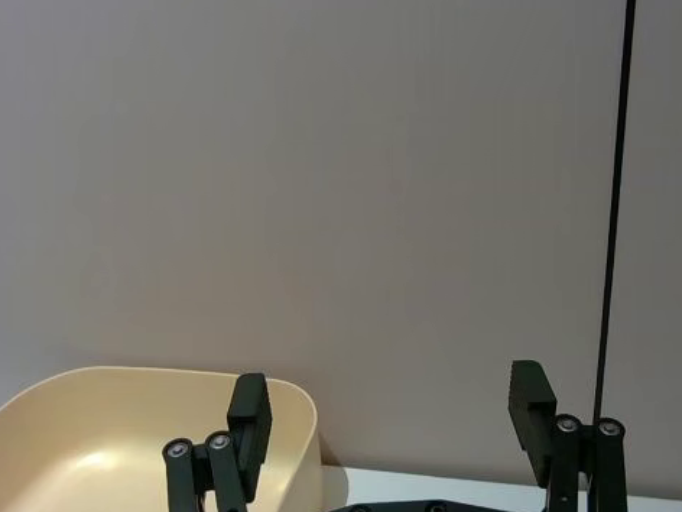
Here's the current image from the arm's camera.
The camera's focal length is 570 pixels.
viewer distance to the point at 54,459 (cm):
47.0
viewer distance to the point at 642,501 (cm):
38.2
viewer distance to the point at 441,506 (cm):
11.4
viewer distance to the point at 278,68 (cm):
33.2
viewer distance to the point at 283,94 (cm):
33.8
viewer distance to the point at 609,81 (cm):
28.8
